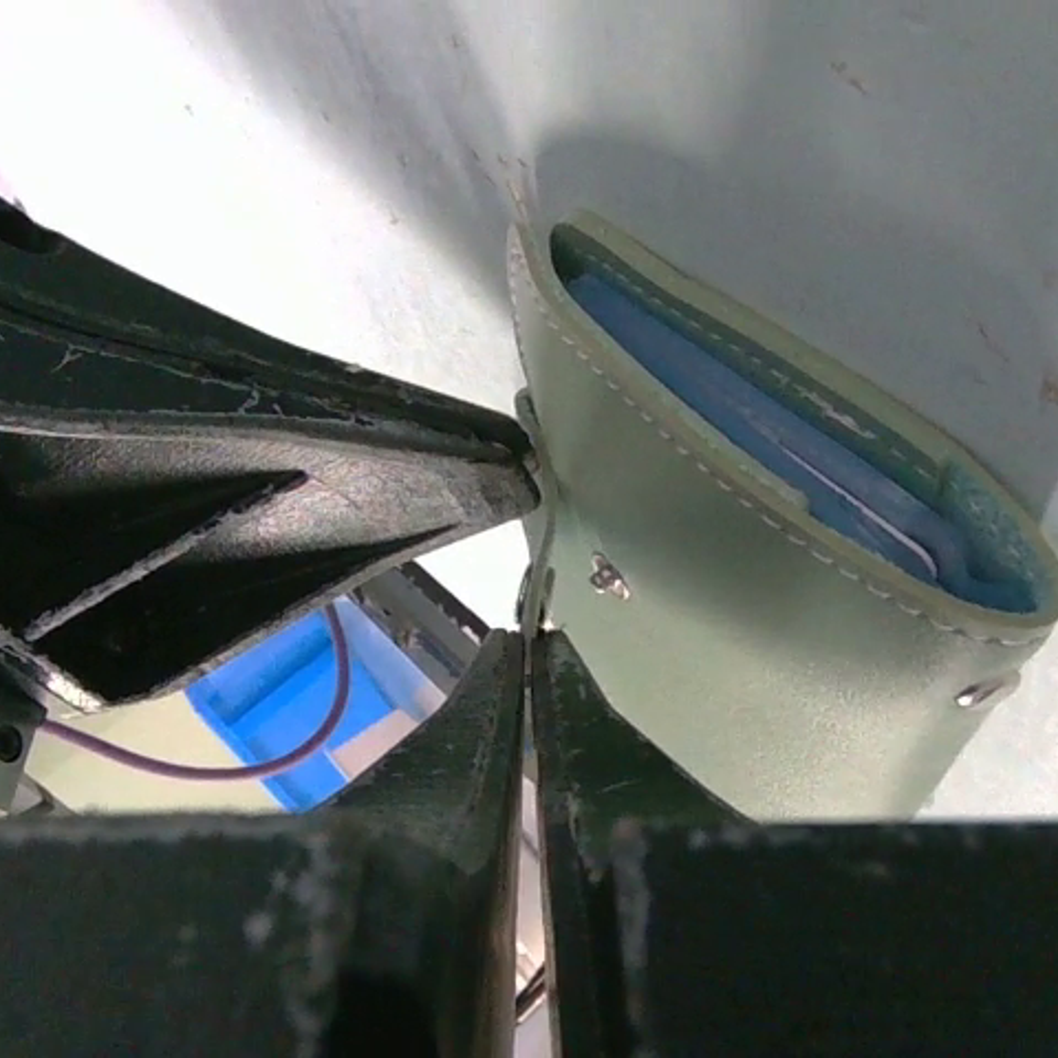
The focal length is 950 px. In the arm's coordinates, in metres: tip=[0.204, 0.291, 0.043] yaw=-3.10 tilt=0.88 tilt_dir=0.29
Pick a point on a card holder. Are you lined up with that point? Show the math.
Card holder: at (807, 618)
Spot straight below the gripper: (574, 606)
Gap right in the picture ~ 0.032 m
Gap up in the picture ~ 0.046 m
Picture right, in the arm's axes = (cos(yaw), sin(yaw)) = (cos(-3.10), sin(-3.10)) = (-0.999, -0.042)
Picture up, in the arm's axes = (-sin(yaw), cos(yaw)) = (0.042, -0.999)
Move = gap right * picture right + gap up * picture up = 0.032 * (-0.999, -0.042) + 0.046 * (0.042, -0.999) = (-0.030, -0.047) m
Goal = tip + move = (0.204, 0.291) + (-0.030, -0.047) = (0.174, 0.244) m
Distance to move = sqrt((-0.030)**2 + (-0.047)**2) = 0.056 m
Lined up (within 0.02 m)? 0.056 >= 0.02, so no
